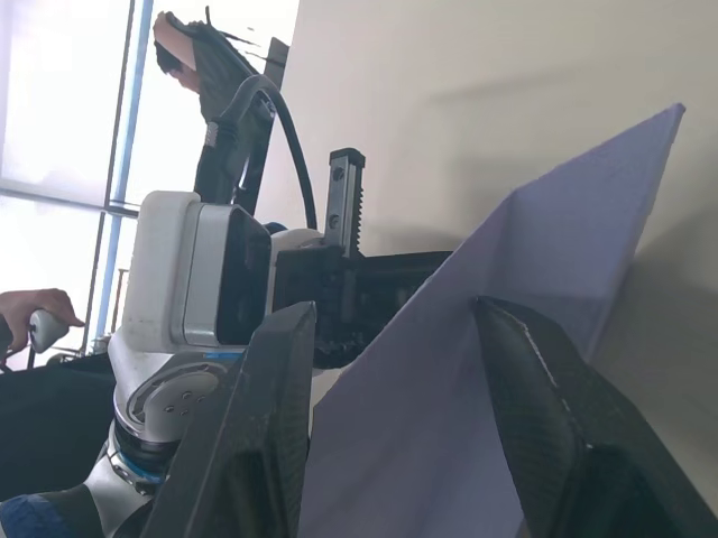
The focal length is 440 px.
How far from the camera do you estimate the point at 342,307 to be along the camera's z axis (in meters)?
0.157

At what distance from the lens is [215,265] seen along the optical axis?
117 mm

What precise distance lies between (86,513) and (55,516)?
1.7 cm

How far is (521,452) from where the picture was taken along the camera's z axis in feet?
0.240

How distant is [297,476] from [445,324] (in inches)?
1.77

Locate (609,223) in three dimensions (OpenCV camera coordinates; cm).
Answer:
(5.3, -0.9, 9.2)

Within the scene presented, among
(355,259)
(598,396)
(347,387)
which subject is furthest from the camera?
(355,259)

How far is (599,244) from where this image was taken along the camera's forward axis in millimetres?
92

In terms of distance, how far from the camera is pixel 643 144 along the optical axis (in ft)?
0.298

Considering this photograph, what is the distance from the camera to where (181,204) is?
0.118m

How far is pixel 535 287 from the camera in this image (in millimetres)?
96

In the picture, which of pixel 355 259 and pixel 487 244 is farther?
pixel 355 259

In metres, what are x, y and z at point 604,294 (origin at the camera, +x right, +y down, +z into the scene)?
(0.052, 0.006, 0.093)

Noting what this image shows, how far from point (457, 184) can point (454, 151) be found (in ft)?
0.060

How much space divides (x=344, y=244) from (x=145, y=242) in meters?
0.074

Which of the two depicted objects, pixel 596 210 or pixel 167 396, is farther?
pixel 167 396

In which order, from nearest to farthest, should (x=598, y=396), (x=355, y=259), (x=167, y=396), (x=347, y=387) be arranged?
1. (x=598, y=396)
2. (x=347, y=387)
3. (x=355, y=259)
4. (x=167, y=396)

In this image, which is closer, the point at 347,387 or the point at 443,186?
the point at 347,387

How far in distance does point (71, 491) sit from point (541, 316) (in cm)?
34.2

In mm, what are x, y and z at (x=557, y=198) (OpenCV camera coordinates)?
(42, -14, 93)

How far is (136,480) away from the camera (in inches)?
11.05

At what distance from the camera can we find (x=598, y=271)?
92 millimetres

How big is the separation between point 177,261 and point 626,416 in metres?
0.104
